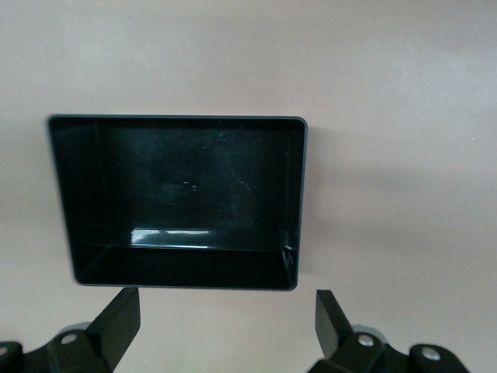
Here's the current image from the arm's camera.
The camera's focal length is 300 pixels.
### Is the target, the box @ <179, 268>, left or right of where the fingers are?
My answer: left.

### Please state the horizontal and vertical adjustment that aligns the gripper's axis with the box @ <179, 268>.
It's 9.5 cm to the left and 9.9 cm down in the gripper's frame.

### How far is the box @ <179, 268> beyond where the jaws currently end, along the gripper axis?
Approximately 29.0 cm.

